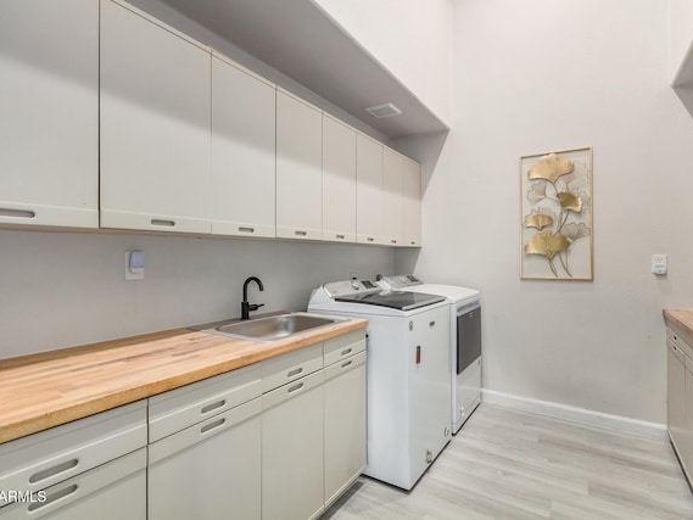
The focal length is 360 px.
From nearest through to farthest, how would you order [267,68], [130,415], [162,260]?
[130,415], [162,260], [267,68]

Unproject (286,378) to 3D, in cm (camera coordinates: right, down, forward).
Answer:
(-24, 48, 148)

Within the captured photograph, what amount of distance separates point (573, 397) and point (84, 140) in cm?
339

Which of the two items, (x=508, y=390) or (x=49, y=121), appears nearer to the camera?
(x=49, y=121)

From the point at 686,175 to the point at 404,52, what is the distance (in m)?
2.08

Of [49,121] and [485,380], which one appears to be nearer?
[49,121]

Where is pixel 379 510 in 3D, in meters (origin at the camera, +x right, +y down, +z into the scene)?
(0.17, 1.26, 1.82)

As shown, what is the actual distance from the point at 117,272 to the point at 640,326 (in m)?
3.28

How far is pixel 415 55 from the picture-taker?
101 inches

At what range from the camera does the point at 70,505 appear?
841 mm

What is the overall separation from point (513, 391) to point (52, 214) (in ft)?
10.6

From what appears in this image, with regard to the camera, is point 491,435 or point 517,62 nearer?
point 491,435

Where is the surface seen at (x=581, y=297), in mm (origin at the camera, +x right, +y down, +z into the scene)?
(1809, 291, 2767)

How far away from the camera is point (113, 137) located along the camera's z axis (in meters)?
1.20

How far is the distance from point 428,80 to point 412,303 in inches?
70.2

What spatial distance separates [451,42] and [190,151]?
2889 mm

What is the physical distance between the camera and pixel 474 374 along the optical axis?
2924 mm

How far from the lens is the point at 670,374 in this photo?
238cm

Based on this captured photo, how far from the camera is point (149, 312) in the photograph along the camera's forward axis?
1628mm

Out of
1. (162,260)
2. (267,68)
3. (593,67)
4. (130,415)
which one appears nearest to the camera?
(130,415)

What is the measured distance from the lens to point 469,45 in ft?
10.5

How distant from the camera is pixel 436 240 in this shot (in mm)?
3379

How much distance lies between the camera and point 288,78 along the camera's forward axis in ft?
7.71
